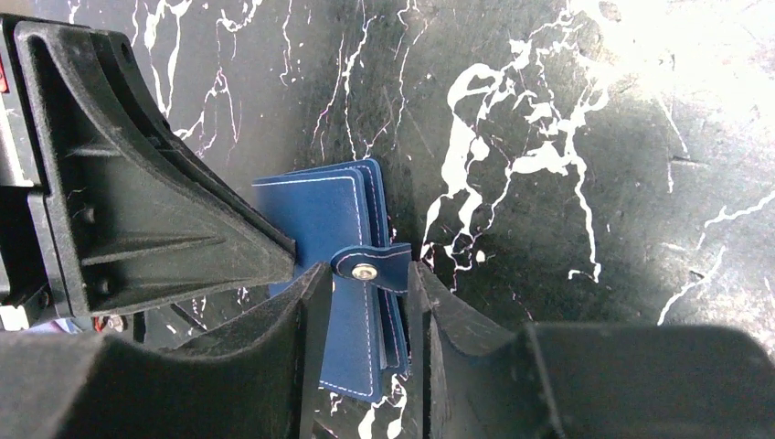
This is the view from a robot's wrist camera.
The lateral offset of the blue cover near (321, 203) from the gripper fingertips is 2.2 cm to the left.
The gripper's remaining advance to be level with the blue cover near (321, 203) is 3.8 cm.
